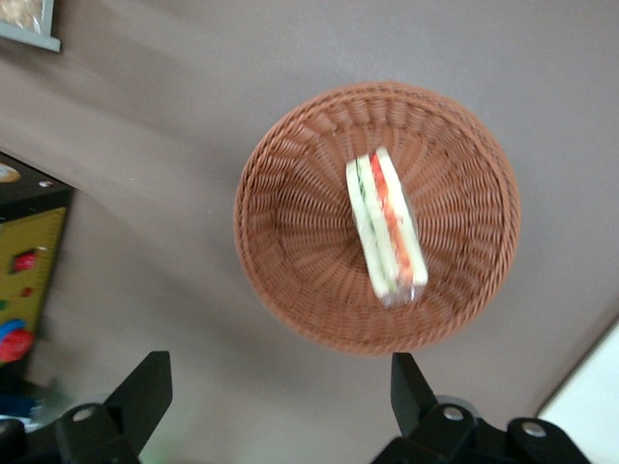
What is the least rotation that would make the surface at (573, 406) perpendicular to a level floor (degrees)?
~90 degrees
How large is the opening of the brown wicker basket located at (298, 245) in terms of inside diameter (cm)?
~27.3 cm
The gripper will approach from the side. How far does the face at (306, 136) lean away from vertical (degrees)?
~34 degrees
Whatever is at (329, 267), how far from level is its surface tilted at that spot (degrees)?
~1 degree
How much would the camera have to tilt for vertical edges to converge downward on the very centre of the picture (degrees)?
~17 degrees
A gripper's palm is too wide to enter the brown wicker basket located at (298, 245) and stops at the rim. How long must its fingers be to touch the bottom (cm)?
~4.7 cm
